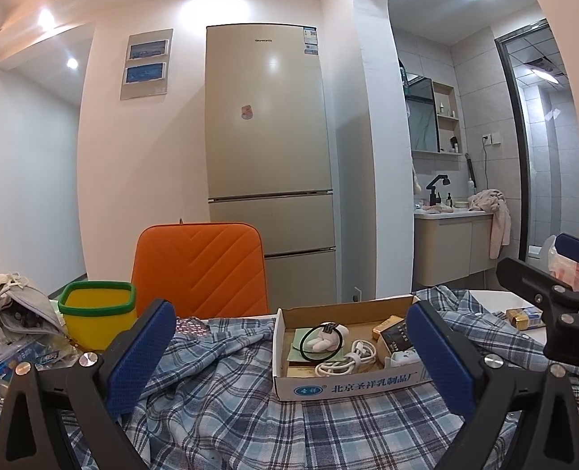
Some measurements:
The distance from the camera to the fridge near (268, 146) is 1.07m.
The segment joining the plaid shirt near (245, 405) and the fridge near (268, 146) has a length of 0.97m.
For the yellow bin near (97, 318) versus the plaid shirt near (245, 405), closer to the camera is the plaid shirt.
